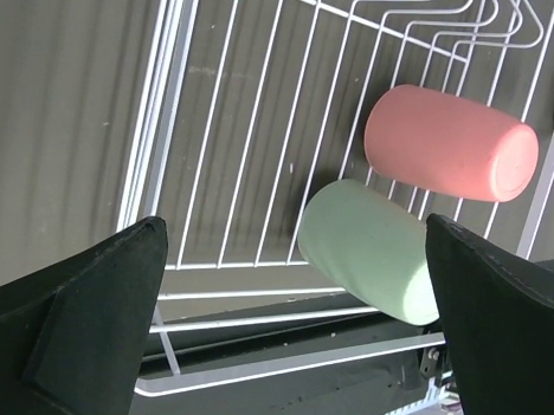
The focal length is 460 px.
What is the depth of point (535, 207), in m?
0.359
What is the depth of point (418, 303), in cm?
28.3
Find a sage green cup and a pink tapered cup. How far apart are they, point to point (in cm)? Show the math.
Sage green cup: pixel (358, 237), depth ~ 31.0 cm
Pink tapered cup: pixel (433, 141), depth ~ 31.4 cm
Gap in the image plane ~ 8.3 cm
Depth gap = 31.4 - 31.0 = 0.4 cm
Straight-line distance = sqrt(gap in the image plane**2 + depth gap**2) = sqrt(8.3**2 + 0.4**2) = 8.3 cm
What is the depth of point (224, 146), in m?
0.321
